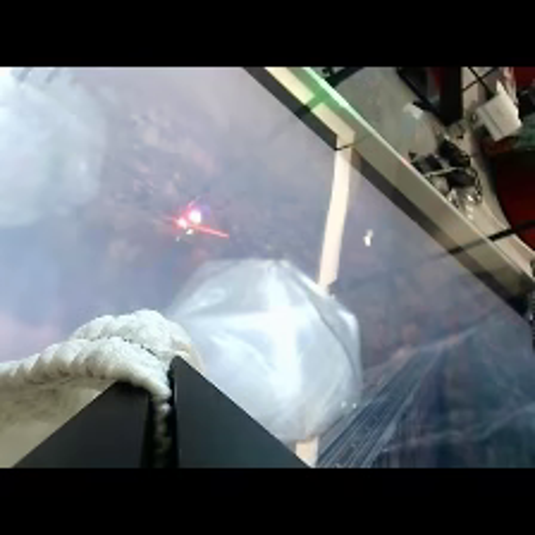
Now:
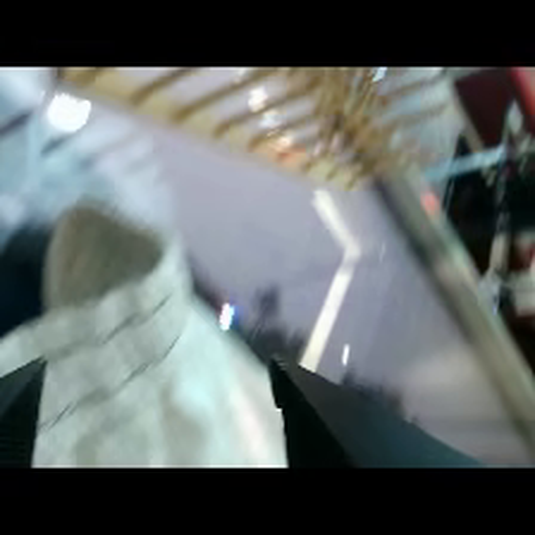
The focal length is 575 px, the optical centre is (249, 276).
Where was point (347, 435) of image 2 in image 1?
on the gripper
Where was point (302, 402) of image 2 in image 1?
on the gripper
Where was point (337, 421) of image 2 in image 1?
on the gripper
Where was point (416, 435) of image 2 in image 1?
on the gripper
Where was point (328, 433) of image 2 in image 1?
on the gripper
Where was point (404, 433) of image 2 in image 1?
on the gripper
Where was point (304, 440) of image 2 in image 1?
on the gripper
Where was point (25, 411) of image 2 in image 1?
on the gripper
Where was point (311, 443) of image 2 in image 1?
on the gripper
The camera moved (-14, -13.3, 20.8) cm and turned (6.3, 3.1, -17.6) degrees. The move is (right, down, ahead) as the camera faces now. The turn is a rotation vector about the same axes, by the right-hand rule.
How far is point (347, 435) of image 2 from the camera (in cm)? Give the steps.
Same point in image 1: it moves with the camera, so can't triangulate
Estimated depth: about 11.6 cm
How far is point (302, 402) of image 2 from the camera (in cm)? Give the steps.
Same point in image 1: it moves with the camera, so can't triangulate
Estimated depth: about 13.9 cm
